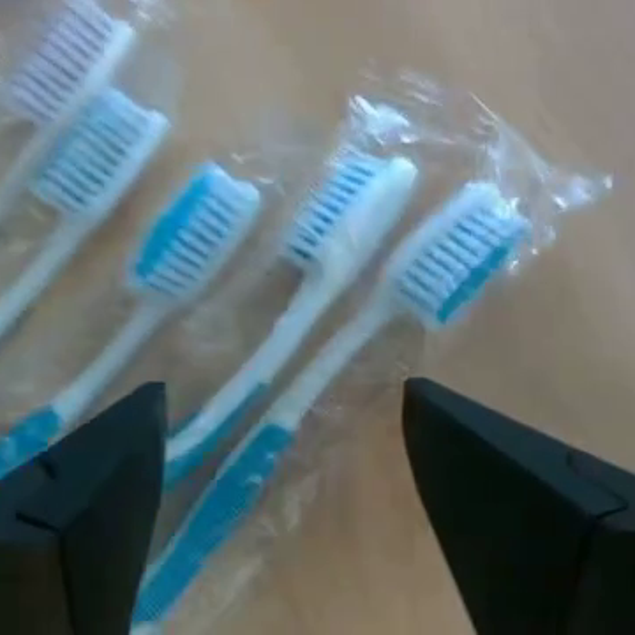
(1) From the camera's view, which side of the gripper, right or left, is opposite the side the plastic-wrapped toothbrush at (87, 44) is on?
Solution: Right
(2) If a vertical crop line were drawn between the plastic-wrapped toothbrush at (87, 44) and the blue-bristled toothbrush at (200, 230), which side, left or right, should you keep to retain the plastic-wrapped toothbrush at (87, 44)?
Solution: Left
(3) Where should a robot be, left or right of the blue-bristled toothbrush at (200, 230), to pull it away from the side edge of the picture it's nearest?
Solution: Right
